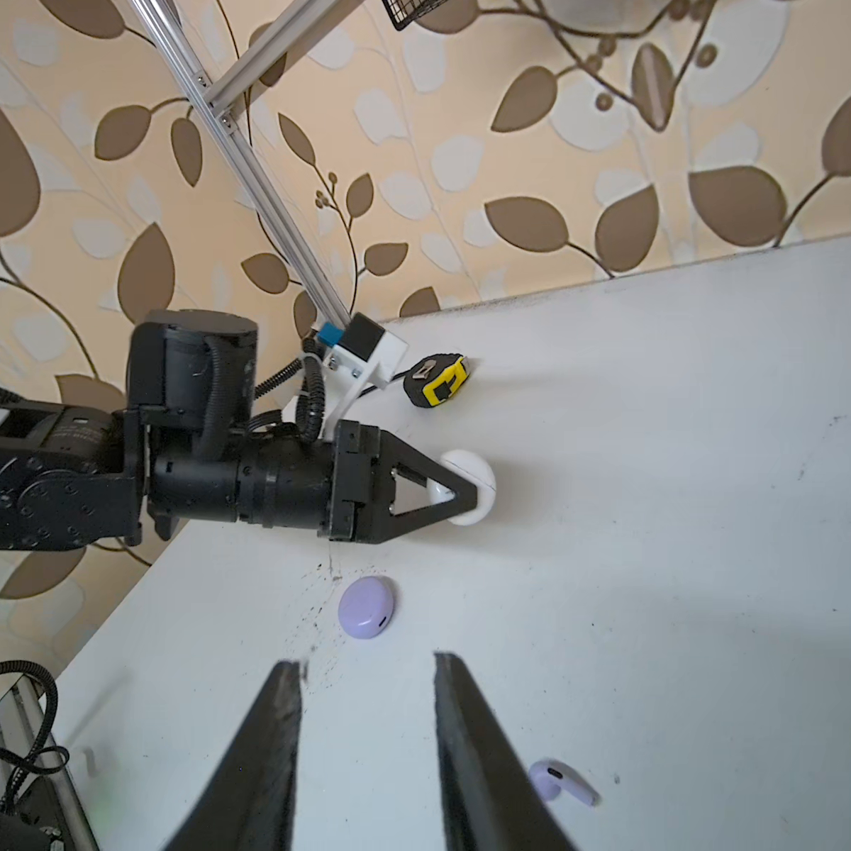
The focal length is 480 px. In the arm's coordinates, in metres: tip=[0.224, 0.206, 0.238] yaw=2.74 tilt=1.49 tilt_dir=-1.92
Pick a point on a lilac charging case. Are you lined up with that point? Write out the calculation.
Lilac charging case: at (366, 601)
Going straight down, the gripper lands: below the picture
Error right in the picture ≈ -0.124 m
Error up in the picture ≈ 0.212 m
Picture right, in the arm's axes = (cos(yaw), sin(yaw)) = (cos(2.74), sin(2.74)) = (-0.920, 0.391)
Picture up, in the arm's axes = (-sin(yaw), cos(yaw)) = (-0.391, -0.920)
Move = error right · picture right + error up · picture up = -0.124 · (-0.920, 0.391) + 0.212 · (-0.391, -0.920) = (0.031, -0.244) m
Target = tip + move = (0.224, 0.206) + (0.031, -0.244) = (0.255, -0.038) m
Distance to move = √(0.031² + (-0.244)²) = 0.246 m
Lined up (within 0.02 m)? 0.246 ≥ 0.02, so no
